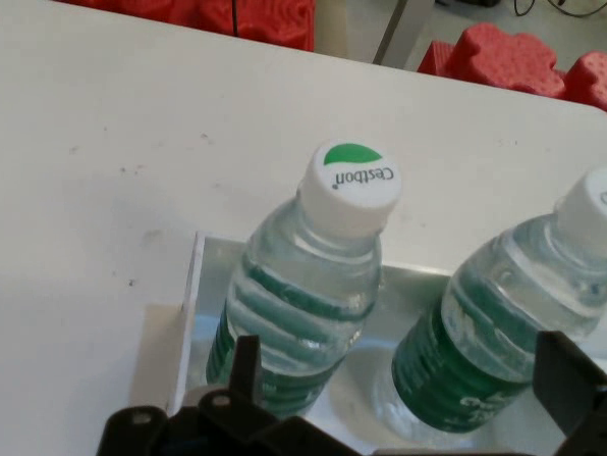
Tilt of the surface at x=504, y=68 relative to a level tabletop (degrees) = 3
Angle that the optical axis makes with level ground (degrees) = 49
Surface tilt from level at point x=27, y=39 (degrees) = 0
